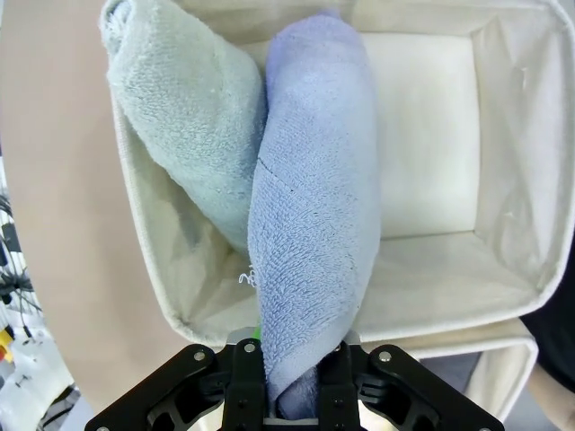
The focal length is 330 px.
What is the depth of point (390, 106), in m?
0.270
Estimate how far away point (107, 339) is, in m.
0.400
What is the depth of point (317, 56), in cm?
15.2
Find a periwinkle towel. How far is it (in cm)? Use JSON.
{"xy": [314, 233], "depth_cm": 11.5}
